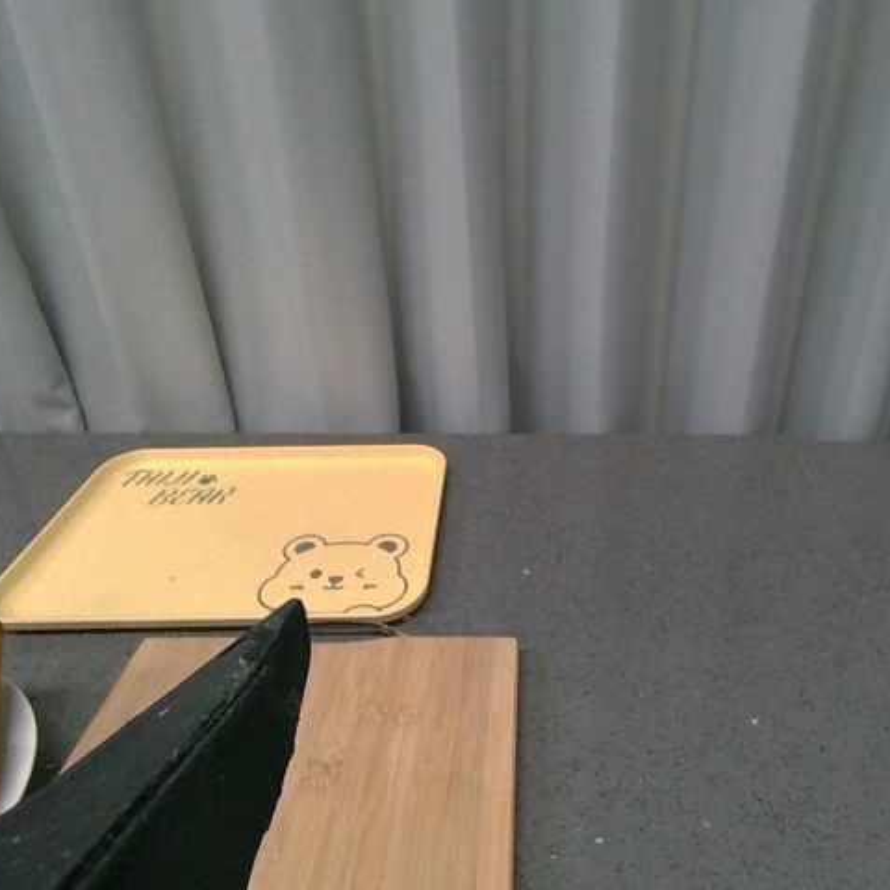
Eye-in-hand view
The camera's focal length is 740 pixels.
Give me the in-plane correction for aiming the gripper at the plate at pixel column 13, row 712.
Roughly 0.299 meters to the left and 0.258 meters down.

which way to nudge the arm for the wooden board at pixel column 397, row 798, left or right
Left.

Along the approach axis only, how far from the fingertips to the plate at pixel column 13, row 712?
About 0.202 meters, forward only.

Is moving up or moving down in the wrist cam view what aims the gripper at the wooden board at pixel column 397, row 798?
Camera frame says down.

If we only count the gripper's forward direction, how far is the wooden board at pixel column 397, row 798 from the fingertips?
0.157 meters from the fingertips.

